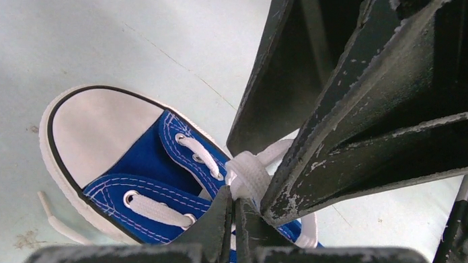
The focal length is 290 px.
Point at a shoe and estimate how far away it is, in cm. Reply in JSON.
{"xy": [135, 163], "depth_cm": 16.4}
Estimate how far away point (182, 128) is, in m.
0.192
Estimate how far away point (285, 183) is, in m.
0.096
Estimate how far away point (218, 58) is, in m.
0.261
